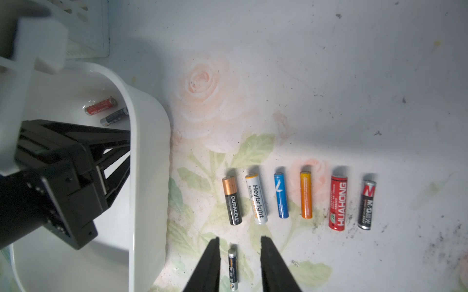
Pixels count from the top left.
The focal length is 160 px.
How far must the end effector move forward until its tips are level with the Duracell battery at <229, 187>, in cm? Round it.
8
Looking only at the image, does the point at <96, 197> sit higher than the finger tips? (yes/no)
Yes
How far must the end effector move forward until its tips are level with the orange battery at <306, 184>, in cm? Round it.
7
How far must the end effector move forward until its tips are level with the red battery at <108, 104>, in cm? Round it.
14
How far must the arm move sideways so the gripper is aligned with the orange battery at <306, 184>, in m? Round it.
right by 0.07
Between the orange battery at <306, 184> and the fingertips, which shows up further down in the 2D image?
The fingertips
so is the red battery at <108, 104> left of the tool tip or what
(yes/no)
Yes
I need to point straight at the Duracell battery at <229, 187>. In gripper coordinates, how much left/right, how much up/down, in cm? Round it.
left by 1, then down by 2
